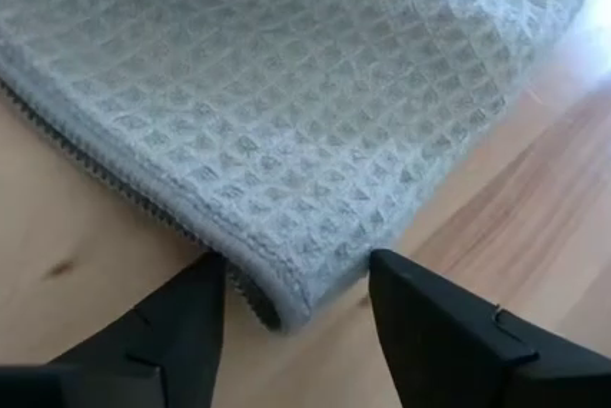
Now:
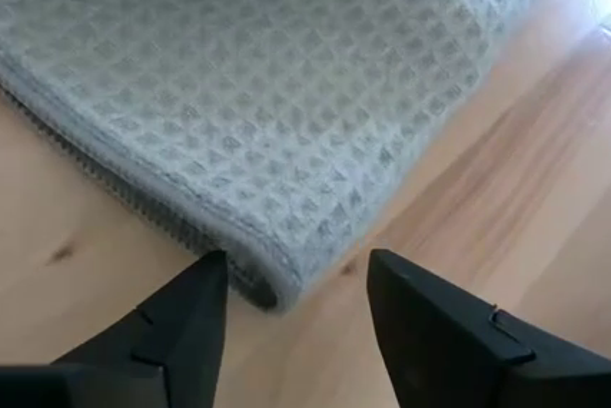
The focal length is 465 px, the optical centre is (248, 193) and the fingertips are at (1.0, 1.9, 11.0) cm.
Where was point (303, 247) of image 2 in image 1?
[318, 273]
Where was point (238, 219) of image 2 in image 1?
[249, 237]
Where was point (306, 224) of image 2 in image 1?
[323, 247]
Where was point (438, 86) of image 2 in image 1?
[462, 111]
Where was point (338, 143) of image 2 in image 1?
[359, 158]
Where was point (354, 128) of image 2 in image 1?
[374, 145]
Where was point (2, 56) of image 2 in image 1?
[1, 46]
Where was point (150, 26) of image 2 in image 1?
[164, 26]
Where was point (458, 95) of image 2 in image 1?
[482, 121]
